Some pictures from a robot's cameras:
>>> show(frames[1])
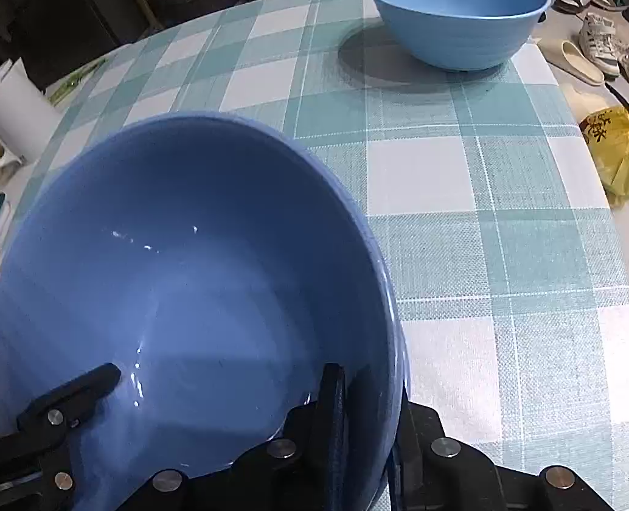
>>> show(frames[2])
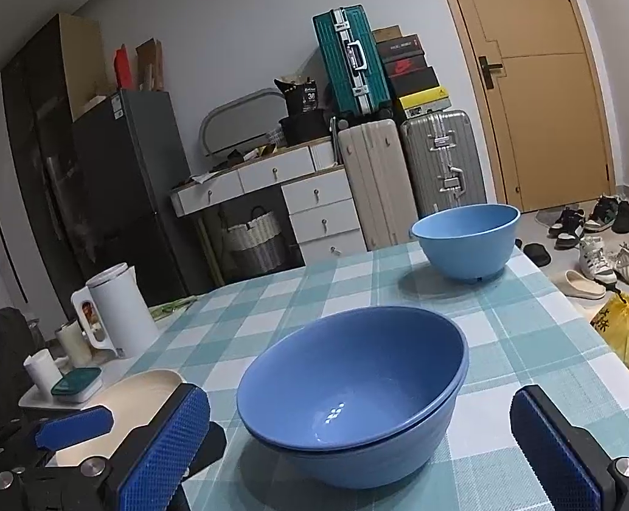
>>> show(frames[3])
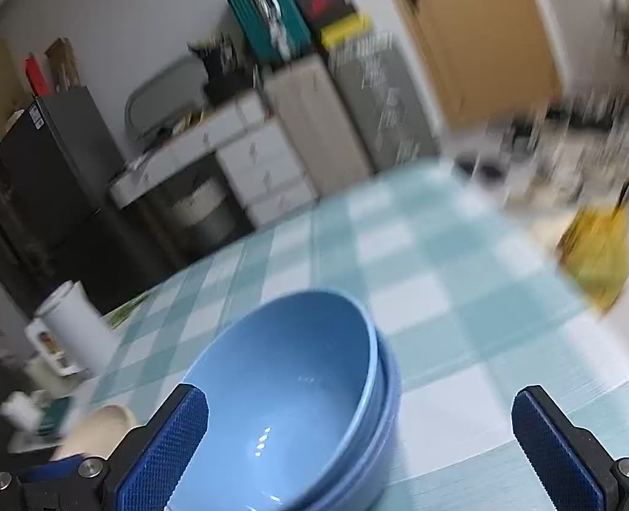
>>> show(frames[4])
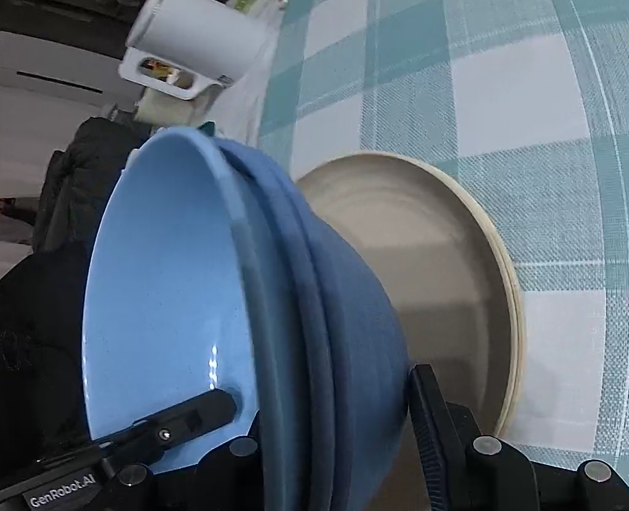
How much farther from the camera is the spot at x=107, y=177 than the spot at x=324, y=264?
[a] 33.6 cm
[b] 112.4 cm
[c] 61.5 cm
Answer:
b
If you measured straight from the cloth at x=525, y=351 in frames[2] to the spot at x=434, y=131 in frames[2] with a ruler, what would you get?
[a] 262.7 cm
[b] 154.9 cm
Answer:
b
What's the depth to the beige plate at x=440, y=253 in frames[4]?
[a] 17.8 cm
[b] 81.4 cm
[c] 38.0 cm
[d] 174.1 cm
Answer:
a
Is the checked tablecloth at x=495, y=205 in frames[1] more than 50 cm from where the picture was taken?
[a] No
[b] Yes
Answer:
a
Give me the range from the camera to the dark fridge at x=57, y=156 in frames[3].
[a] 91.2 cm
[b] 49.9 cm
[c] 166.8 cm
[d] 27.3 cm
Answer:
c
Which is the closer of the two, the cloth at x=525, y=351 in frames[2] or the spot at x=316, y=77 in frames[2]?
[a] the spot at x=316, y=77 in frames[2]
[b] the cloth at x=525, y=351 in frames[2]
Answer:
b
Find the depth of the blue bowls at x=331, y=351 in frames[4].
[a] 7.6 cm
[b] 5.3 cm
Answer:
a
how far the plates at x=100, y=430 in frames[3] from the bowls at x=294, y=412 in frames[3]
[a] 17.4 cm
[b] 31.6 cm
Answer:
b
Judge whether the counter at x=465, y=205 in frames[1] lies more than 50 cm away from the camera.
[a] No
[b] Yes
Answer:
a
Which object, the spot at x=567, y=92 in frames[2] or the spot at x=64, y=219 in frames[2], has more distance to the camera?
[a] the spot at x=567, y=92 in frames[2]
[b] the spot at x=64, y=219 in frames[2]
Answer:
b
